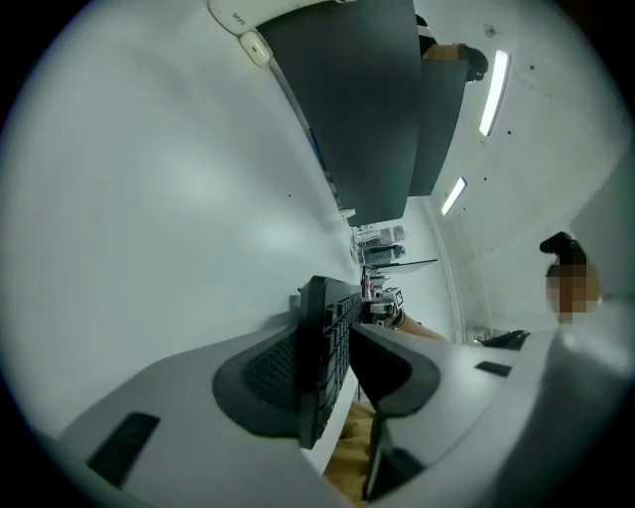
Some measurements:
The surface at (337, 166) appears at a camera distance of 14.7 inches.
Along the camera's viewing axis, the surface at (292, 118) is 8.2 inches out.
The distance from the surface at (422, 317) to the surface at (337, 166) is 167.4 inches.
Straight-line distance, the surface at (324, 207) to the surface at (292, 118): 7.5 inches.
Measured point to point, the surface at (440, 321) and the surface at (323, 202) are 178.0 inches apart.
